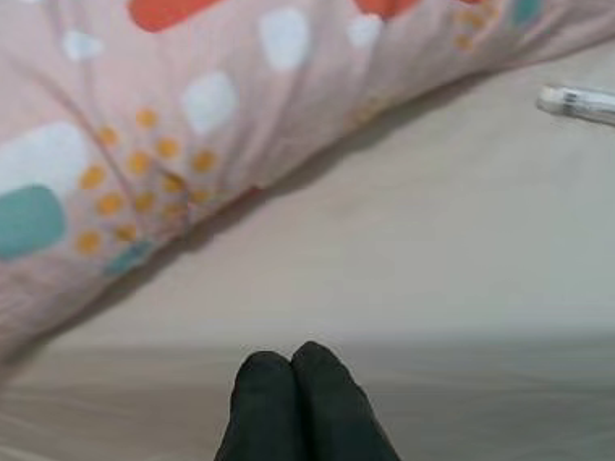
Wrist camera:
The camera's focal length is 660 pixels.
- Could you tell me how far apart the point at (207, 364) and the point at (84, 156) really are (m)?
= 0.166
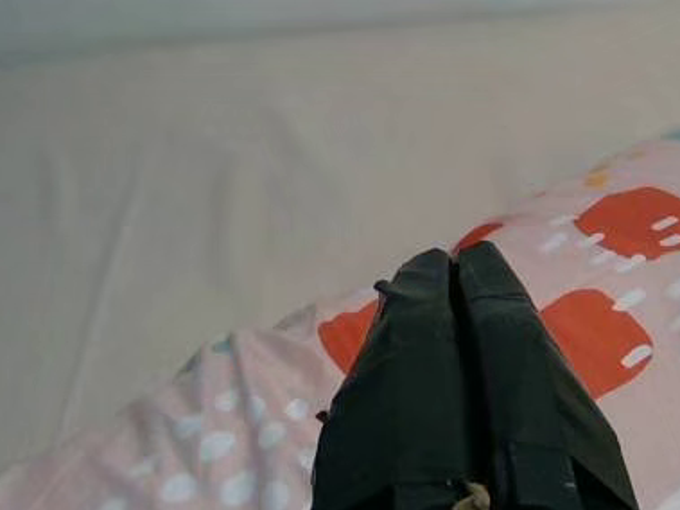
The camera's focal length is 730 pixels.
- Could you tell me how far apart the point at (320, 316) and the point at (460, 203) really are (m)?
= 0.310
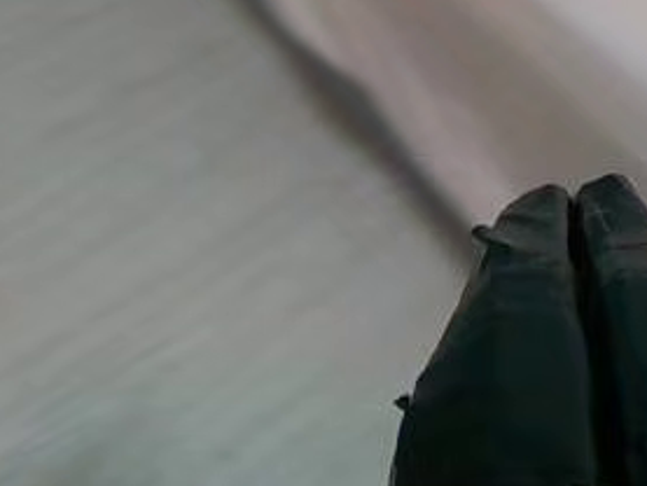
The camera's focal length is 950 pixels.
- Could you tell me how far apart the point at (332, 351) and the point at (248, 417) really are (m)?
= 0.089
